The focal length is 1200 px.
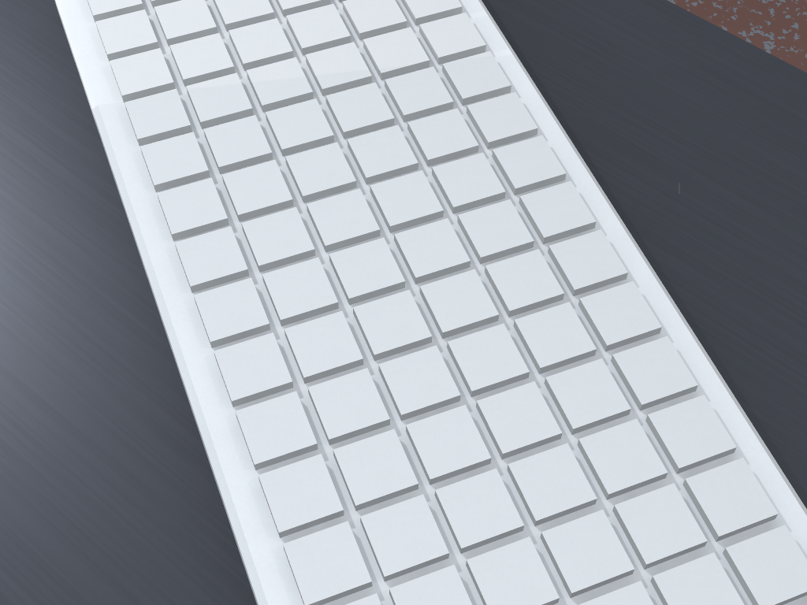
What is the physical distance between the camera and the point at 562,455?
0.292 meters

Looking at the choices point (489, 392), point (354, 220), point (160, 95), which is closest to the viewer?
point (489, 392)

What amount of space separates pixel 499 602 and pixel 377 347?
0.074 m

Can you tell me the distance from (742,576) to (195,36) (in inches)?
9.04

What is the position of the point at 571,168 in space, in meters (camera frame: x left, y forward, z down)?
(-0.049, 0.350, -0.039)

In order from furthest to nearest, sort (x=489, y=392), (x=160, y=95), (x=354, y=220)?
(x=160, y=95), (x=354, y=220), (x=489, y=392)

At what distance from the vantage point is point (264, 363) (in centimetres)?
30.7

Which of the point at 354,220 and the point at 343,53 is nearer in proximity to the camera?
the point at 354,220

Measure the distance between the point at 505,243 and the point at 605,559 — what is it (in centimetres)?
9.4

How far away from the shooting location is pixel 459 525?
281 millimetres

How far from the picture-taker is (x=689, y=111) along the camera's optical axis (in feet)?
1.256

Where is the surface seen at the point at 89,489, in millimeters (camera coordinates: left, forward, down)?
(79, 305, 47)

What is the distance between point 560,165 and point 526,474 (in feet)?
0.330

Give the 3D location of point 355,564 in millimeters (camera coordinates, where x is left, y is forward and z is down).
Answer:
(11, 276, 60)

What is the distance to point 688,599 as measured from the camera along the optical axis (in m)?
0.271

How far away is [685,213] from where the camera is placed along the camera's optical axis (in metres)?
0.359

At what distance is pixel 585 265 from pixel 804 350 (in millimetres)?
65

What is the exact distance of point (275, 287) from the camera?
32.1 cm

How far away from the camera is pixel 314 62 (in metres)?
0.370

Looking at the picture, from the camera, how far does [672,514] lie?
0.929 feet

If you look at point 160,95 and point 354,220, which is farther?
point 160,95

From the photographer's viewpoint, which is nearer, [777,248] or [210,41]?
[777,248]

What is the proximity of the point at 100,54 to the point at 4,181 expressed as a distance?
50mm
